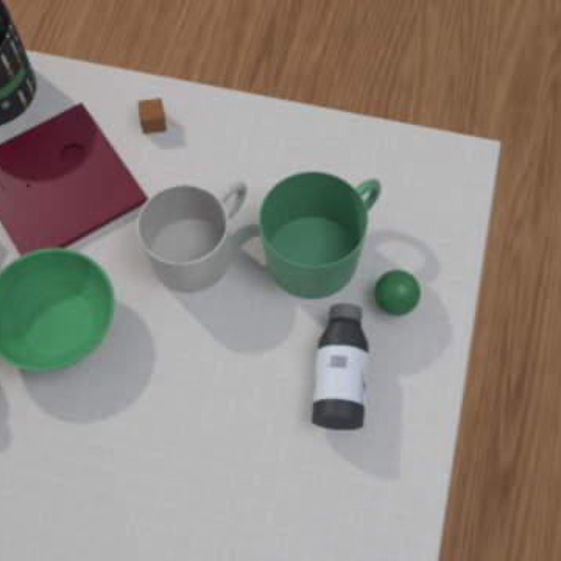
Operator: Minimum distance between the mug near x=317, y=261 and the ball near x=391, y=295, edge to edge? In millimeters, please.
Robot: 23 mm.
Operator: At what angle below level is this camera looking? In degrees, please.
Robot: 65 degrees.
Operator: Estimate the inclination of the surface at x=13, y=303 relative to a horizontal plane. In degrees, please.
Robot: 47 degrees.
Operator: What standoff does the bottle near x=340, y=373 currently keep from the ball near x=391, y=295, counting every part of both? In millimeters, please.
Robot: 16 mm.
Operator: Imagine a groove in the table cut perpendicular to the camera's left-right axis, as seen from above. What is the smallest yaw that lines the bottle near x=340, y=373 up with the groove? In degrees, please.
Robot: 7 degrees.
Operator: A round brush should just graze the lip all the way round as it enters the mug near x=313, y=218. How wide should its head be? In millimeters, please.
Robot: 94 mm.
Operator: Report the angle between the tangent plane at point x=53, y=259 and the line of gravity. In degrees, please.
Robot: 26 degrees.
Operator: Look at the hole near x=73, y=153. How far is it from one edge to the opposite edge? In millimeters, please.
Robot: 25 mm.
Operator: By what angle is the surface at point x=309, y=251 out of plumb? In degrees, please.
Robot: 90 degrees.
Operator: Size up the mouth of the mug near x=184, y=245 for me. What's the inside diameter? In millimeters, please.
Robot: 78 mm.
